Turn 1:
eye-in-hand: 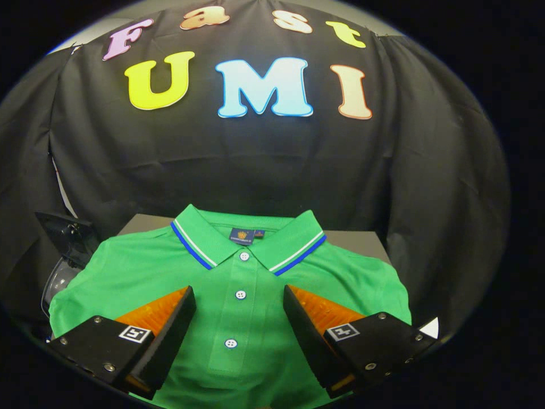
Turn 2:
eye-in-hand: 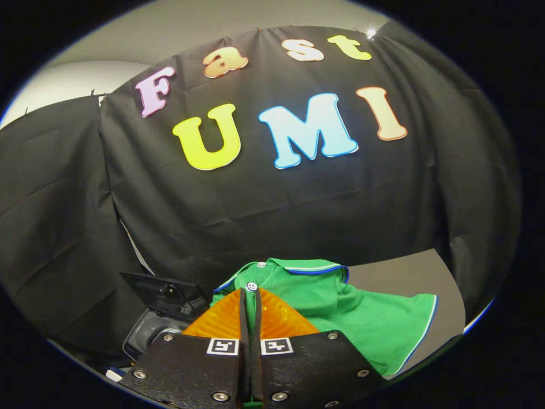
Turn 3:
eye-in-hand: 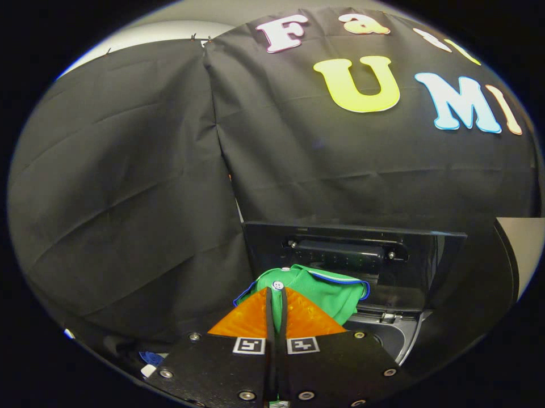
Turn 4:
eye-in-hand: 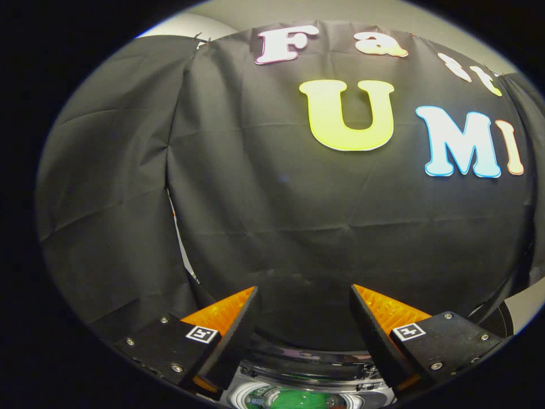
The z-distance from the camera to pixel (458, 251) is 411 millimeters.
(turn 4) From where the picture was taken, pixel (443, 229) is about 437 millimeters away.
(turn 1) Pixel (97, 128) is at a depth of 476 millimeters.
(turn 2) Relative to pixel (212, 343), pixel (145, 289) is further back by 335 millimeters.
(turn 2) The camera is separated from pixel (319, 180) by 755 millimeters.
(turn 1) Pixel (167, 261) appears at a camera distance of 169 millimeters.
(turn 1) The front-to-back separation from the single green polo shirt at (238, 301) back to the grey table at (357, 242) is 94 millimeters.
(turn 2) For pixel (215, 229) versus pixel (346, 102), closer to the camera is pixel (346, 102).
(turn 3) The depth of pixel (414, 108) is 453 millimeters.
